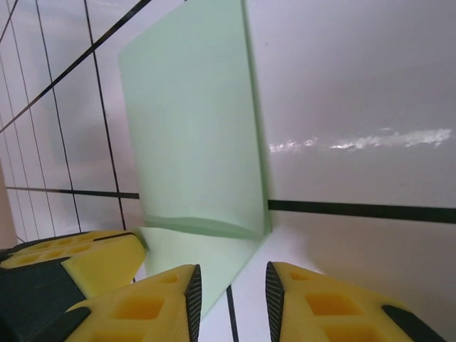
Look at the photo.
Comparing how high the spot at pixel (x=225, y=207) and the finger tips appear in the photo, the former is higher.
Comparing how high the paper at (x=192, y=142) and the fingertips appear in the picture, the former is higher.
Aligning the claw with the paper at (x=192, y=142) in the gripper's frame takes 1.9 cm left and 2.7 cm up.
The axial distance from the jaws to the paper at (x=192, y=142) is 5.6 cm.
